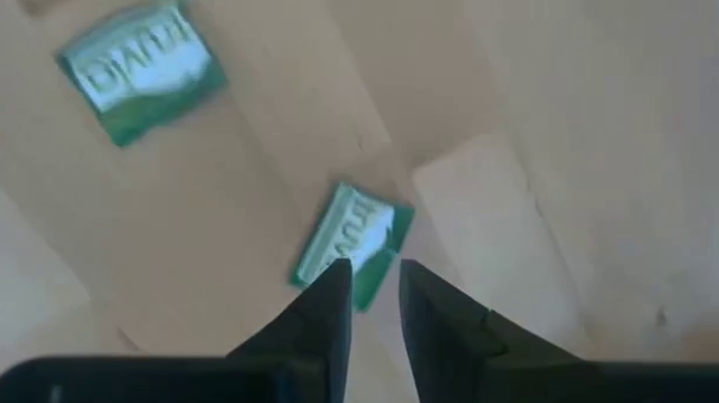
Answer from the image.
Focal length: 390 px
I need to move sideways to line up with the whitish-green packet at x=140, y=65, and the move is 83 mm left.
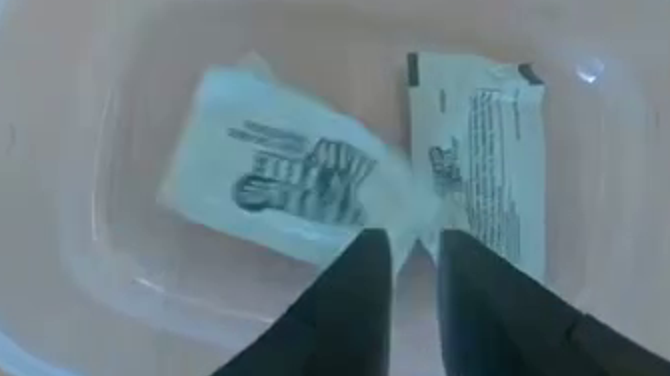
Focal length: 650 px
I need to move sideways to line up with the whitish packet at x=479, y=147, and the move is 19 mm right.
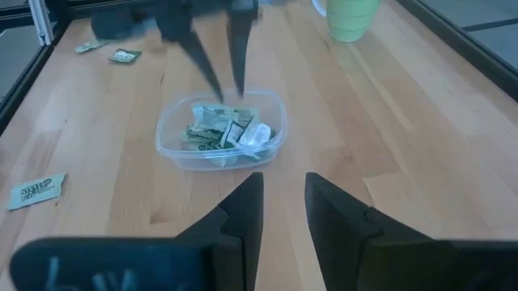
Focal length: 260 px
I need to move sideways to line up with the whitish packet at x=38, y=190, and the move is 271 mm left.
